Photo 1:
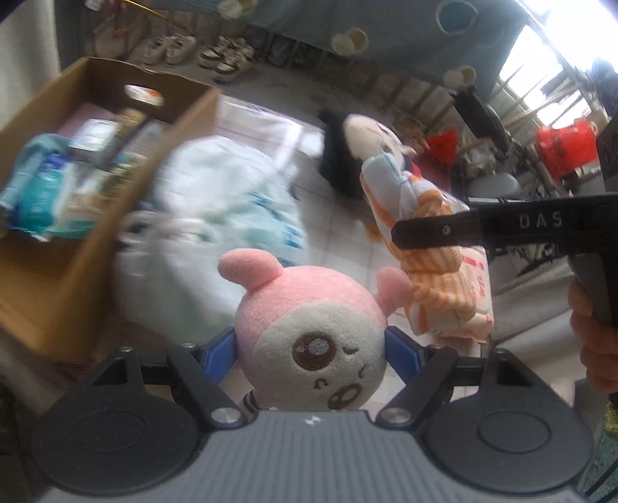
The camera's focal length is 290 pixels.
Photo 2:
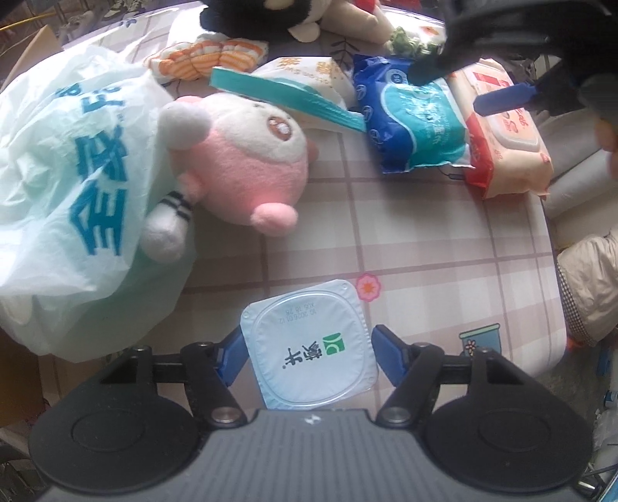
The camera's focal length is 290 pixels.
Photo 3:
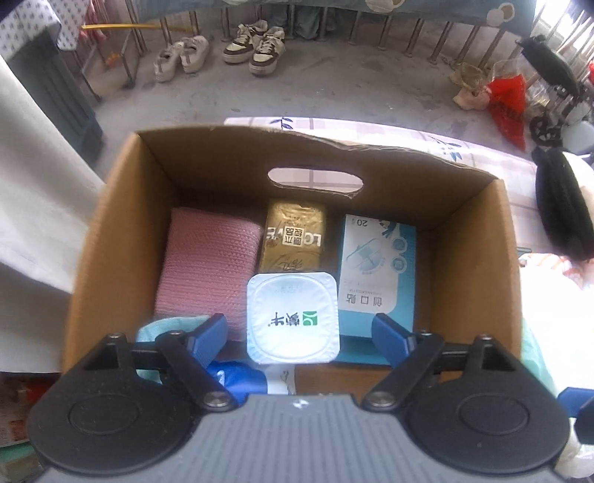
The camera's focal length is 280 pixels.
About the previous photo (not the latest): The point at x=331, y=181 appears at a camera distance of 0.227 metres.
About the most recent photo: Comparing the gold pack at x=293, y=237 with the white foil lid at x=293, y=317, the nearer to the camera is the white foil lid.
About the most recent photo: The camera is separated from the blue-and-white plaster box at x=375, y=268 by 0.229 metres.
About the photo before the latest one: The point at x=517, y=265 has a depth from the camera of 0.244 metres.
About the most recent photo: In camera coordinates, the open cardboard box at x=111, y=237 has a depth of 0.156 metres.
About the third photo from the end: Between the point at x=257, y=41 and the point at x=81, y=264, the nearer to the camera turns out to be the point at x=81, y=264.
